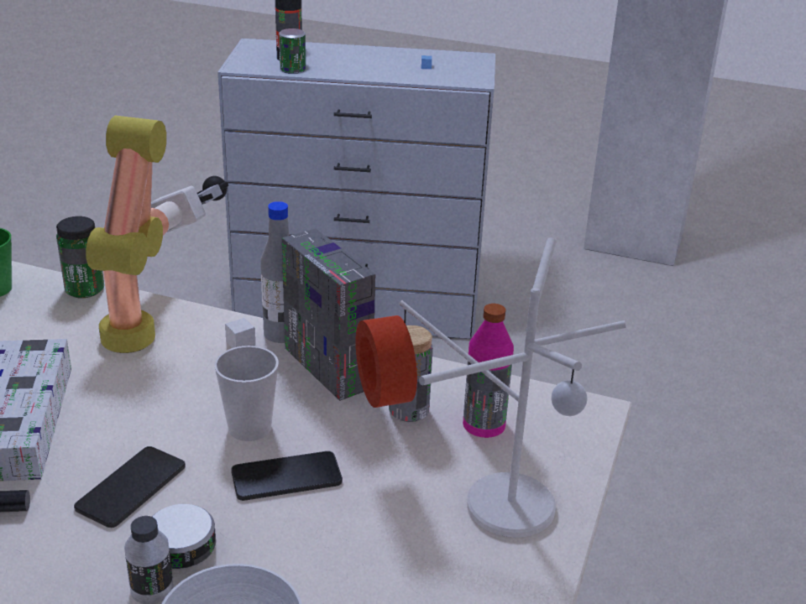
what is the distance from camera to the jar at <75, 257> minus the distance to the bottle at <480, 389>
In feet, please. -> 0.9 ft
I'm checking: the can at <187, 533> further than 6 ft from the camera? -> no
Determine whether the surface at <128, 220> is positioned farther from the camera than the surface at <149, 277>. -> no
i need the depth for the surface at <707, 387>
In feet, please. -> 10.5 ft
